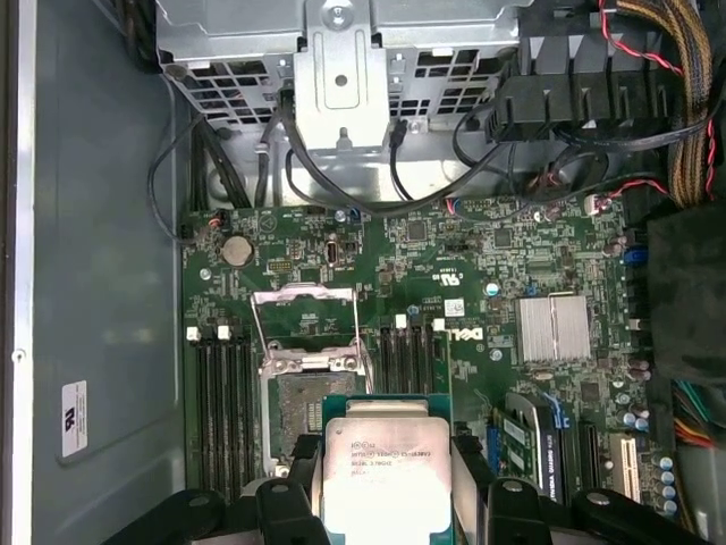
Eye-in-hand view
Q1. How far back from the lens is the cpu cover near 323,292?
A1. 30.1cm

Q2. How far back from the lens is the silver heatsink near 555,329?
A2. 29.2cm

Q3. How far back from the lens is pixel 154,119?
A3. 28.4cm

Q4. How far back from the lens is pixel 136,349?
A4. 24.9cm

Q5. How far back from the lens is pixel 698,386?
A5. 25.9cm

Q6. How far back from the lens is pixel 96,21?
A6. 22.1cm

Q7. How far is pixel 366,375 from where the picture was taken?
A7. 29.9cm

